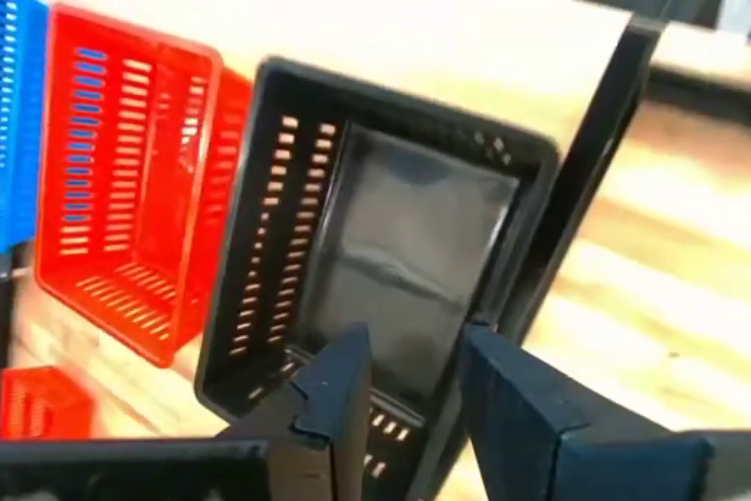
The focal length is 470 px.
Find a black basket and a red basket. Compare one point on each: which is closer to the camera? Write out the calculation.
Black basket: at (327, 264), depth ≈ 24.3 cm
Red basket: at (45, 403), depth ≈ 58.3 cm
Depths: 24.3 < 58.3
Answer: black basket
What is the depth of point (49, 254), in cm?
26.9
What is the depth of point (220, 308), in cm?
20.5
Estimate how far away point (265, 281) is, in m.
0.223
